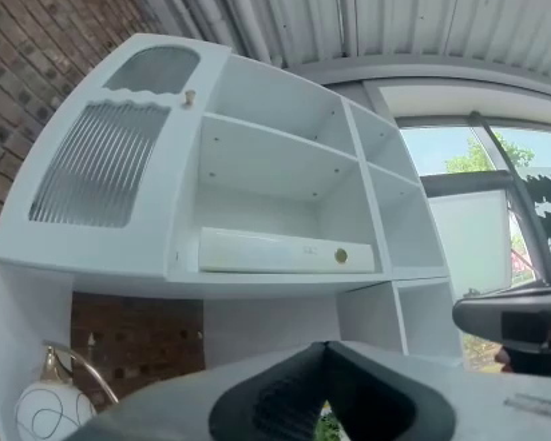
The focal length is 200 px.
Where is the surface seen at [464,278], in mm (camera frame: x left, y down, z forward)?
(-1125, 342, 852)

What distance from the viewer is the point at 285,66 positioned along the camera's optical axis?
1.394 metres

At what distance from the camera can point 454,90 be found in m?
1.012

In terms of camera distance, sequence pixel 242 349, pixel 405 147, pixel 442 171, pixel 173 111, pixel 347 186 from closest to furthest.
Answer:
pixel 173 111 → pixel 347 186 → pixel 405 147 → pixel 242 349 → pixel 442 171

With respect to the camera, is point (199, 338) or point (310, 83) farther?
point (199, 338)

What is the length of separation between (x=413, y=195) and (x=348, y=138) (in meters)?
0.309

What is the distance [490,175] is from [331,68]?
4.390 feet

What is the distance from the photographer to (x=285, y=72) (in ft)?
1.868

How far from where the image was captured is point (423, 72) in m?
1.050

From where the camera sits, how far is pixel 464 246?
916 mm

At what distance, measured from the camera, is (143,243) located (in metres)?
0.236

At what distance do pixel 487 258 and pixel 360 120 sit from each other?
1.192 meters

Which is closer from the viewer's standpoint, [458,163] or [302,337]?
[302,337]

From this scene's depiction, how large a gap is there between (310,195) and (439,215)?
1.024 metres

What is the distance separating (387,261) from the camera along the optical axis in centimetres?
37.9

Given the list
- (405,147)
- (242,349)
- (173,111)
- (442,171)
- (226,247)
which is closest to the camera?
(226,247)

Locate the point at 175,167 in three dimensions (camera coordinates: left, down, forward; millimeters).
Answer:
(149, -79, 294)

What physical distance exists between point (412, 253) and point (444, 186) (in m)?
0.827

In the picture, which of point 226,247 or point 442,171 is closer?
point 226,247

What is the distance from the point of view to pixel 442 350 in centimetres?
39.2

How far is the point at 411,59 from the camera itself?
1050mm

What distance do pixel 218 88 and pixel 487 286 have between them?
166.6 centimetres

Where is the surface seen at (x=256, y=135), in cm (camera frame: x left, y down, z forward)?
(4.5, -18.3, 42.7)
